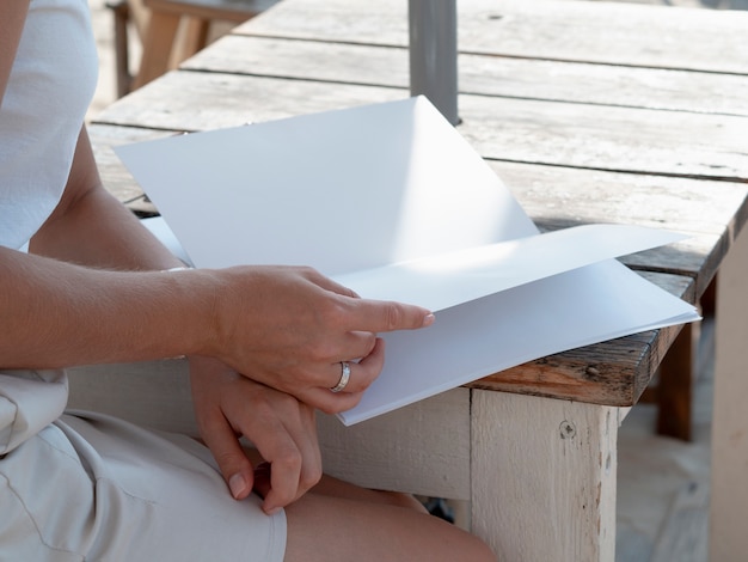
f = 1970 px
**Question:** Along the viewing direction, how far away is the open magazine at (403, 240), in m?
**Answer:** about 1.425 metres

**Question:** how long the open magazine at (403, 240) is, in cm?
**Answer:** about 43.0 centimetres

